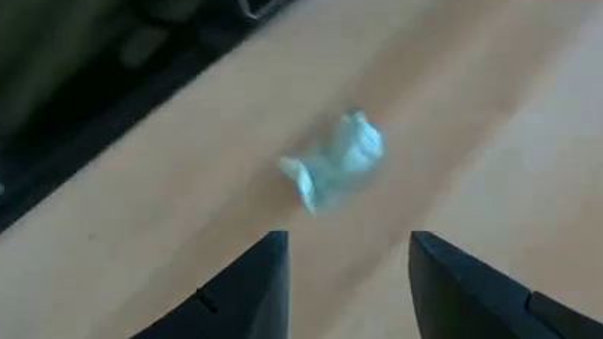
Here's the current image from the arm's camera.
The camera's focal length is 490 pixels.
### Quick one: depth of the spot at <21, 53>, in inches? Digits only.
18.3

### Please report the distance between the lens and the spot at <300, 336>. In inches, please. Digits only.
6.8

### camera to the spot at <254, 248> longer than camera to the spot at <560, 257>? Yes or no?
no

### camera to the spot at <351, 171> distance pls
In inches, please. Digits only.
8.1

